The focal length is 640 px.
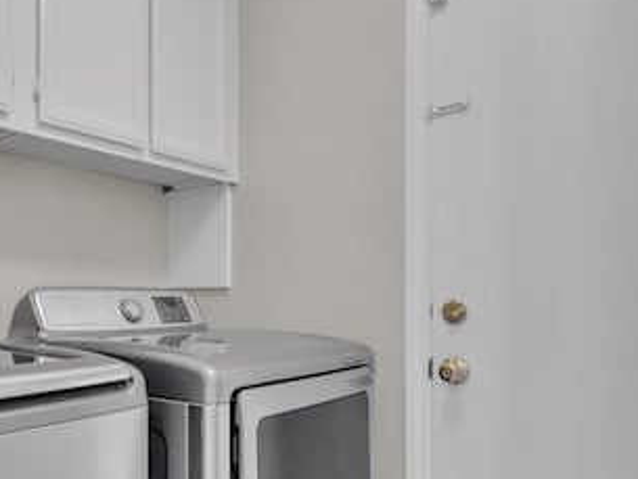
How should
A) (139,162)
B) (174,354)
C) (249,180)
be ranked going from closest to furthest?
(174,354), (139,162), (249,180)

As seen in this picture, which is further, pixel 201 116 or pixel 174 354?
pixel 201 116

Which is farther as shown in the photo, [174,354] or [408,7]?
[408,7]

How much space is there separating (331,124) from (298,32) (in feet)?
1.18

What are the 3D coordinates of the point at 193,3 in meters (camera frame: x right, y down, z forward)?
(-0.44, -0.79, 2.20)

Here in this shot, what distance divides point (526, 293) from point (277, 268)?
0.81m

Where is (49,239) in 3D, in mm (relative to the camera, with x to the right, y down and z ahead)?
(-879, -4, 1969)

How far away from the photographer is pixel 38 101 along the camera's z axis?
5.29ft

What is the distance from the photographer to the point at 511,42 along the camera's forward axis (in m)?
1.92

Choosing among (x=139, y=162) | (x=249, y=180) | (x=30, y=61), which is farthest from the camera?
(x=249, y=180)

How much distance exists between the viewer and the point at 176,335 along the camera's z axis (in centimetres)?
173

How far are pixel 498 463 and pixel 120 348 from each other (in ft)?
3.59

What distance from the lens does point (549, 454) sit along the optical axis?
176cm

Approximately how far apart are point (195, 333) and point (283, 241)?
55 cm

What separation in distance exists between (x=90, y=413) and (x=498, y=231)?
1.27 meters

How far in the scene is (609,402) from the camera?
1.70 metres

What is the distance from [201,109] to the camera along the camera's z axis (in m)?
2.20

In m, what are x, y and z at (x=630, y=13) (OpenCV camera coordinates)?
(0.71, -0.52, 1.78)

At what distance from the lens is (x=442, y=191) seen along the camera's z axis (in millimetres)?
1962

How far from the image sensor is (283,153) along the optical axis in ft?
7.46

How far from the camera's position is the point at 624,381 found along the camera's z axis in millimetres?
1690

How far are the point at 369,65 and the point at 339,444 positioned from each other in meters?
1.19
